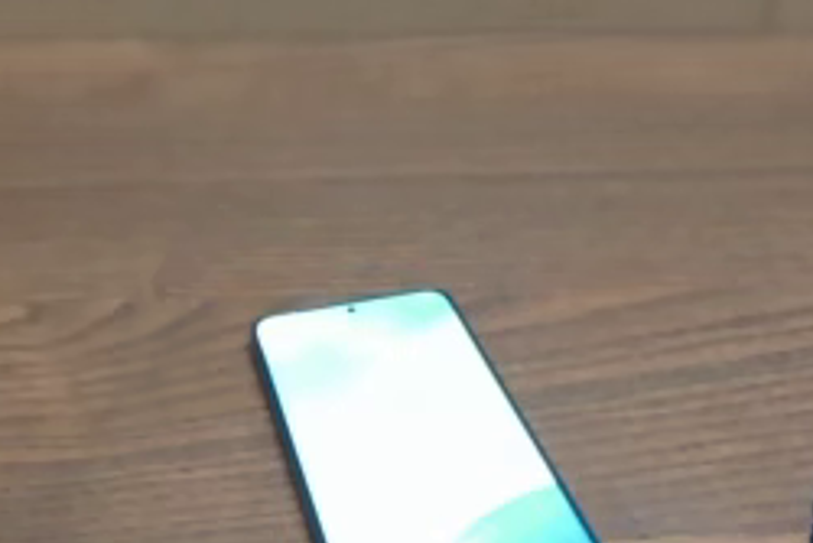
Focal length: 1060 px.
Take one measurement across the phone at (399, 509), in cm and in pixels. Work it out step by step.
Physical size ≈ 7.5 cm
Endpoints: (312, 537), (548, 463)
Apparent size = √((548 − 312)² + (537 − 463)²) = 247 px
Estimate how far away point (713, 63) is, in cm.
59.4
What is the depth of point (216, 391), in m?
0.357
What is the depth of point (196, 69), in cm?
57.8
